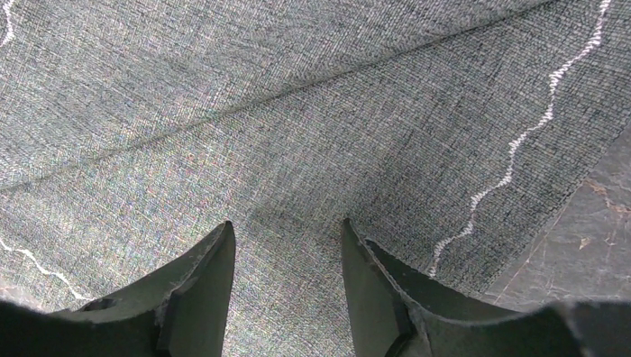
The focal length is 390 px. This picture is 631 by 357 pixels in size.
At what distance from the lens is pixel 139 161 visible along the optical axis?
0.169m

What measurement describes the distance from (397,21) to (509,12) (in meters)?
0.034

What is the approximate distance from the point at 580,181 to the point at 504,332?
0.378 ft

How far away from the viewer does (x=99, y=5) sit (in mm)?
159

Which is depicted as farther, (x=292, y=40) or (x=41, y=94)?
(x=41, y=94)

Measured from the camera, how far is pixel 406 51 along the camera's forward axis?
0.138 m

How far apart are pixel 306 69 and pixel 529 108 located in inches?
3.05

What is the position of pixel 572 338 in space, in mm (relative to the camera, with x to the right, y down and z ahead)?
(22, 13, 33)

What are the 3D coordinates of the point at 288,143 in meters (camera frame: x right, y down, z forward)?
(-0.011, -0.014, 0.153)

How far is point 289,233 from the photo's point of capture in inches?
6.31

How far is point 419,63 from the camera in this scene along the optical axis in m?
0.139

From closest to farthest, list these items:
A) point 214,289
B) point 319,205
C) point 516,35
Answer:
point 214,289, point 516,35, point 319,205

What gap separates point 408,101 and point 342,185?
0.039 m

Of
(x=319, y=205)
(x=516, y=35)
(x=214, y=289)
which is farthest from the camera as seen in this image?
(x=319, y=205)

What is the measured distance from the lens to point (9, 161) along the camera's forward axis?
0.179m

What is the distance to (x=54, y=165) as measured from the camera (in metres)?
0.178

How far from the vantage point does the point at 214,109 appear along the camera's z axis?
157 mm

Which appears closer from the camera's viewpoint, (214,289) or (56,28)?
(214,289)

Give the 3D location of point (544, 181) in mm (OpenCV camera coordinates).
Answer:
(77, 1, 137)

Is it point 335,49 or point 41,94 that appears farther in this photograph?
point 41,94

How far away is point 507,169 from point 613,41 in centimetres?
4.8

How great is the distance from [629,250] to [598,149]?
0.036 m

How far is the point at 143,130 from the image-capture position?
16.5 cm
